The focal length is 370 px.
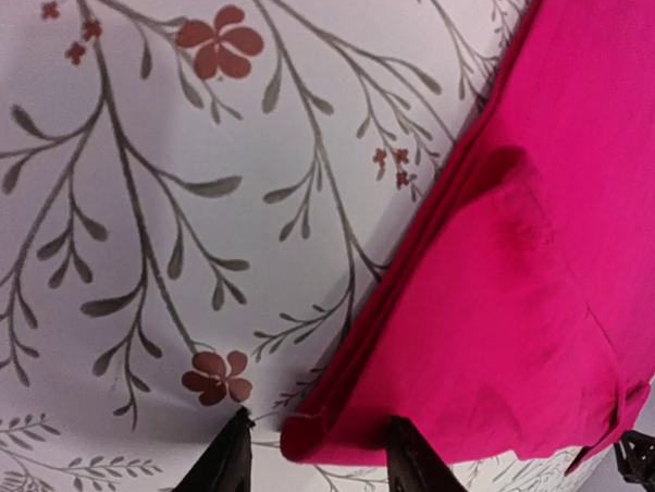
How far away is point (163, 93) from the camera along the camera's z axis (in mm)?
61

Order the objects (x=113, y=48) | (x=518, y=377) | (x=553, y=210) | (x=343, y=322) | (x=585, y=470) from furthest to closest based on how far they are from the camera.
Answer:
(x=585, y=470)
(x=518, y=377)
(x=553, y=210)
(x=343, y=322)
(x=113, y=48)

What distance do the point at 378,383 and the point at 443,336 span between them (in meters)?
0.026

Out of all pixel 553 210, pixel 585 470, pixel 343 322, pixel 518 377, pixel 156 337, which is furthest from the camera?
pixel 585 470

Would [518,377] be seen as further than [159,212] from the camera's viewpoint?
Yes

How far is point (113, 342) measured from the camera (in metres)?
0.071

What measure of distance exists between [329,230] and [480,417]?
0.110m

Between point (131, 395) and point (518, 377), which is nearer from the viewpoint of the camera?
point (131, 395)

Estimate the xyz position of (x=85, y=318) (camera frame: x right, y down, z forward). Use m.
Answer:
(-0.051, 0.015, 0.066)

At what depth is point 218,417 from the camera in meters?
0.089

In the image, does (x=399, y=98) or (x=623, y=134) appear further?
(x=623, y=134)

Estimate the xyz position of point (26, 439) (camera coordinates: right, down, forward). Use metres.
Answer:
(-0.079, 0.052, 0.066)

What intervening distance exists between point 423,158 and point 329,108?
0.095 feet

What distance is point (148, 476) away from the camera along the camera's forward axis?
0.086 metres

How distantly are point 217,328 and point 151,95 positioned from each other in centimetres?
5.2

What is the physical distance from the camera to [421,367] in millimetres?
108

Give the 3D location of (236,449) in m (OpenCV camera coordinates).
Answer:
(-0.021, 0.047, 0.076)

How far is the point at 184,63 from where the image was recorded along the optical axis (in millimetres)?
60

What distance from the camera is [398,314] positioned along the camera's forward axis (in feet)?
0.311

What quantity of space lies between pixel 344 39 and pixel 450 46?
0.102 ft

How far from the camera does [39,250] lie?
0.192 feet

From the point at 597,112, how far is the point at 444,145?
0.291 ft

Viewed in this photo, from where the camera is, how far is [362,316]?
96 mm
